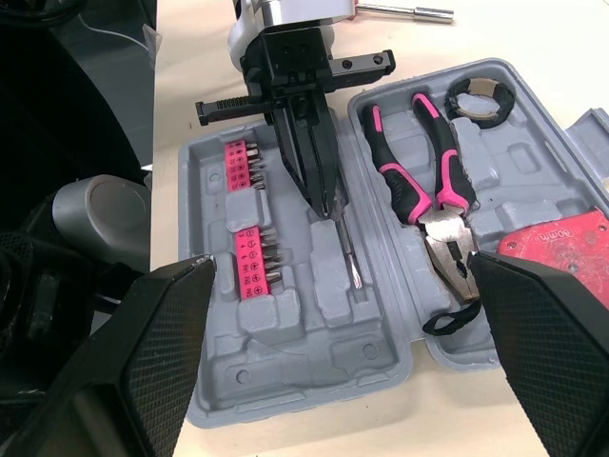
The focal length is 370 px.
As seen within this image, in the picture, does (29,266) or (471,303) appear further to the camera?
(29,266)

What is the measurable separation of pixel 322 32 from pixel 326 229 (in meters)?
0.112

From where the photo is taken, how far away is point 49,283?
285 millimetres

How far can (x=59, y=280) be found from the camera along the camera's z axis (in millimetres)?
293

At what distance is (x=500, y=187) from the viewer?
23.0cm

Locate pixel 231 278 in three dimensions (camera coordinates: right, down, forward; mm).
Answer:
(-43, 29, 222)

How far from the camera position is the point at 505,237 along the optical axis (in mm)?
207

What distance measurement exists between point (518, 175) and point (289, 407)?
19.2 cm

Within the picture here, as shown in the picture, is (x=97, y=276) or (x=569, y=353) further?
(x=97, y=276)

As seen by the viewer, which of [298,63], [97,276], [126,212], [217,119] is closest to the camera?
[298,63]

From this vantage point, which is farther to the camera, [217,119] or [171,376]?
[217,119]

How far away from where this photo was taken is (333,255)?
22.0cm

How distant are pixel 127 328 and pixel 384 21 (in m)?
0.366

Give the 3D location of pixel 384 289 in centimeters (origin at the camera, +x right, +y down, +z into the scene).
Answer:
(4.3, 3.3, 20.3)

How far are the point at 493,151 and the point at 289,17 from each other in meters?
0.159

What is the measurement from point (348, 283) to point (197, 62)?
272mm

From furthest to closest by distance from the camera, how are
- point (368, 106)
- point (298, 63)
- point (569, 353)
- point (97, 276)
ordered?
point (97, 276) > point (368, 106) > point (298, 63) > point (569, 353)

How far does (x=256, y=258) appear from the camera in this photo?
0.736 ft

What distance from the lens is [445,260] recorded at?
0.683 ft

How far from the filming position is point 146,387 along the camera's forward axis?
0.061 meters

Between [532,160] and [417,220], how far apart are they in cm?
8.7

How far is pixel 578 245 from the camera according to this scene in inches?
7.60

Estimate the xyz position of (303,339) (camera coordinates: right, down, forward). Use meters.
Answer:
(-0.001, 0.060, 0.203)
